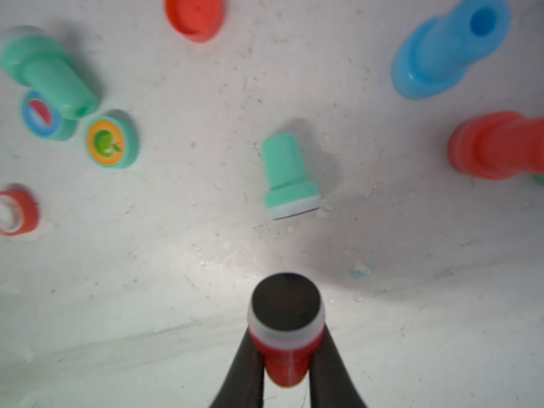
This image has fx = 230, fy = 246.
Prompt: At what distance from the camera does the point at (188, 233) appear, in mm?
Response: 137 millimetres

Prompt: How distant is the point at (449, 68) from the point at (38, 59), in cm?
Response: 17.6 centimetres

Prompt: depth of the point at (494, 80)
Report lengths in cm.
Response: 9.6 centimetres

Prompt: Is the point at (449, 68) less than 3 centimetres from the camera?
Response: no

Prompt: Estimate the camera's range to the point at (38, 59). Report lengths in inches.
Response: 4.4 inches

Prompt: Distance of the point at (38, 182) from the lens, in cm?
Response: 14.8 centimetres

